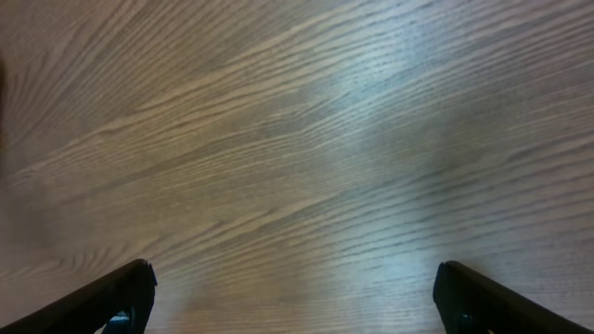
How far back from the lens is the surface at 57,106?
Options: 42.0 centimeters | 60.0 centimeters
42.0 centimeters

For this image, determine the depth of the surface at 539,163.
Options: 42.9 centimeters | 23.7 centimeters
23.7 centimeters

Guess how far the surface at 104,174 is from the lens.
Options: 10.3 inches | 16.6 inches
16.6 inches

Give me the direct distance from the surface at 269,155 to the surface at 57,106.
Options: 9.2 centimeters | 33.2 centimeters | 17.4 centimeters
33.2 centimeters

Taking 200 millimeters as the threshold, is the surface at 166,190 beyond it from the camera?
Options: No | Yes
Yes

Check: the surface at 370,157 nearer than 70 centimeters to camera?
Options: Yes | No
Yes

